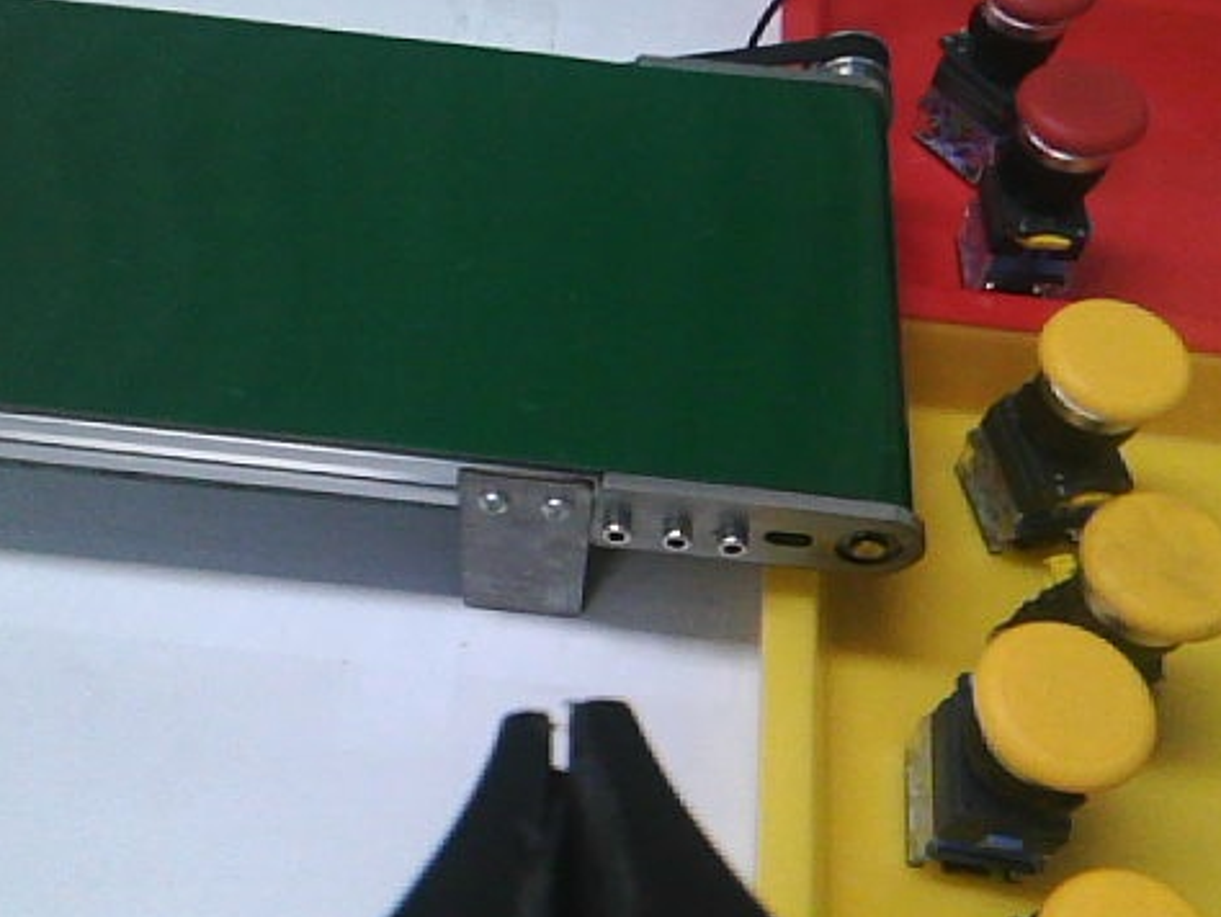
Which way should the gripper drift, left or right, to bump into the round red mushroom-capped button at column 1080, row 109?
Right.
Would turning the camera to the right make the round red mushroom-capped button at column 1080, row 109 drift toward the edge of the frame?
No.
